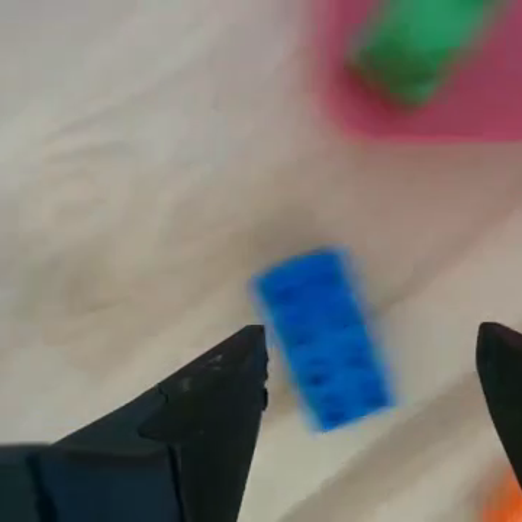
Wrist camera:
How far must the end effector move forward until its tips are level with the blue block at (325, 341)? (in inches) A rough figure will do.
2 in

